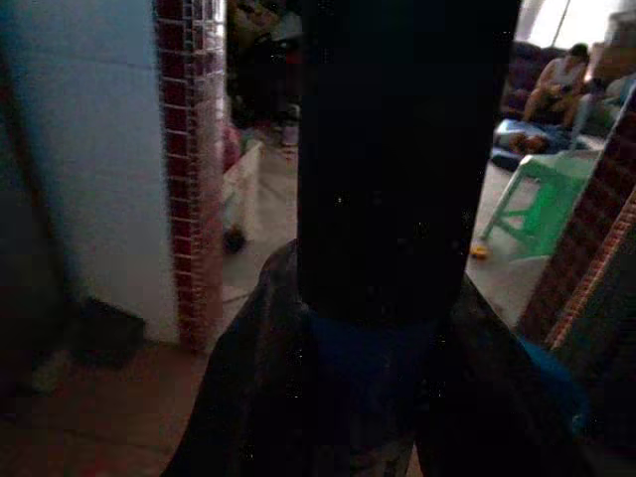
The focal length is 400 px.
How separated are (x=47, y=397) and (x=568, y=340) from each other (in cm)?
121.0

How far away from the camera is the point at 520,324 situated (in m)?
1.14

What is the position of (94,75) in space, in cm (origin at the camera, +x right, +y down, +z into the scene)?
(-43.1, -30.7, 78.1)

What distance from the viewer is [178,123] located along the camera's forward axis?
0.79m

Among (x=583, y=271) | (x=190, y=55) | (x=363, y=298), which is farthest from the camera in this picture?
(x=583, y=271)

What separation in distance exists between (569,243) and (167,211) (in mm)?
951

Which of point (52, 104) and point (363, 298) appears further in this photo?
point (52, 104)

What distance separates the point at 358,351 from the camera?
6.3cm

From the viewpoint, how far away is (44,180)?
0.91 metres

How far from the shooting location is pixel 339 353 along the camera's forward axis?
0.06m

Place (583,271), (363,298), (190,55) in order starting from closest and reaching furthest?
(363,298) < (190,55) < (583,271)

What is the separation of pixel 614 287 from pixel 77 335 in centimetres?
124.9

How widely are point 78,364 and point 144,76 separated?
0.71m

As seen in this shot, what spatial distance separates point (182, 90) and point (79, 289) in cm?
62.3

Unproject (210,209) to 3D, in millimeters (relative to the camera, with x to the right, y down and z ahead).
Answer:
(-255, -59, 958)

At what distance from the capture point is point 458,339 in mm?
64

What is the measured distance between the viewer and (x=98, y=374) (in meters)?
0.99

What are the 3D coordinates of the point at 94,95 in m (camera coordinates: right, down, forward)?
(-0.442, -0.274, 0.802)

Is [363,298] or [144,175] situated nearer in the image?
[363,298]

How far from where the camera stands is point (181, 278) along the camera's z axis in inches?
38.23

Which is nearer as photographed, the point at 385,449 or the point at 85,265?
the point at 385,449

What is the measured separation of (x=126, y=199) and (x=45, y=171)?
0.639ft

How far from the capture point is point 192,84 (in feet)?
2.47
